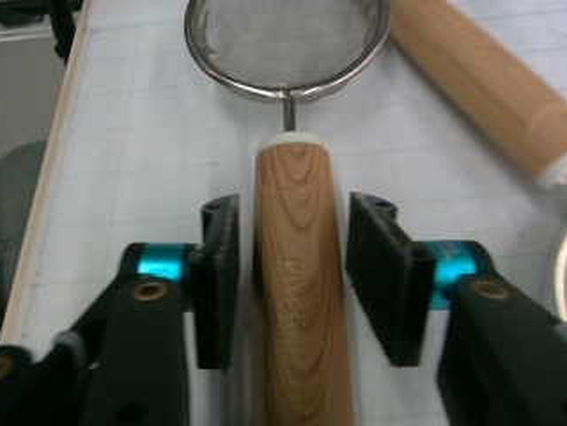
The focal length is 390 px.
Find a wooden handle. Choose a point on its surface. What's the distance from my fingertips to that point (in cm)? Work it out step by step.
Where the fingertips would meet: at (285, 241), depth ≈ 11.2 cm
Wooden handle: at (300, 362), depth ≈ 8.3 cm
Ahead = object depth − fingertip depth = 8.3 − 11.2 = -2.9 cm
Right of the fingertips ≈ 0.1 cm
Down from the fingertips ≈ 2.4 cm
Straight-line distance = √(ahead² + right² + down²) = √((-2.9)² + 0.1² + 2.4²) = 3.8 cm
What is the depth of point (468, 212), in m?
0.117
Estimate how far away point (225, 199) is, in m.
0.094
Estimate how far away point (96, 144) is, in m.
0.145
